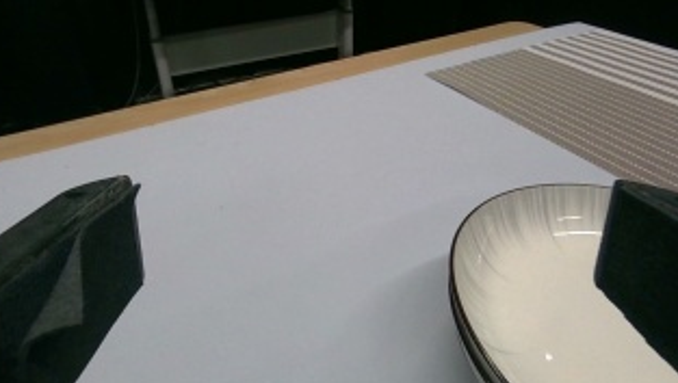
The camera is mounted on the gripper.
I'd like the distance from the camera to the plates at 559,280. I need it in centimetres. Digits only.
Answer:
25.8
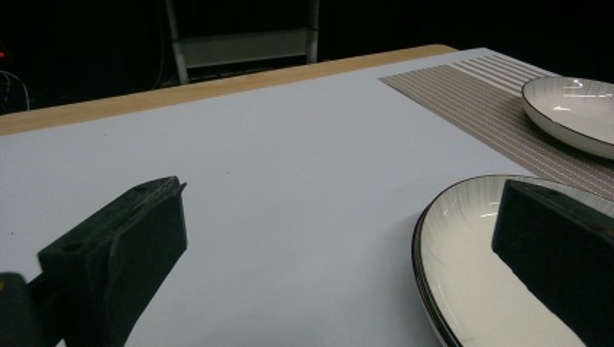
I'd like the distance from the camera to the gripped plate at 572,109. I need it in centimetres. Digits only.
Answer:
42.2
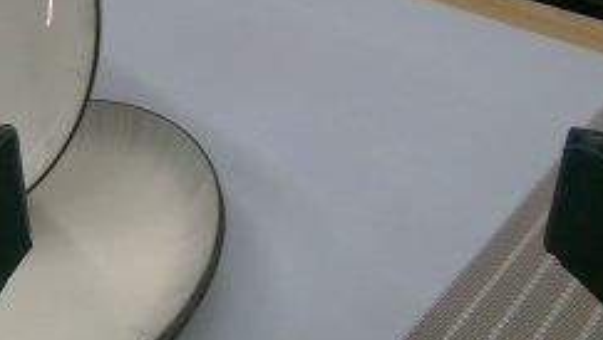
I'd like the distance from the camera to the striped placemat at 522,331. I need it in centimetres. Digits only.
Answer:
23.4
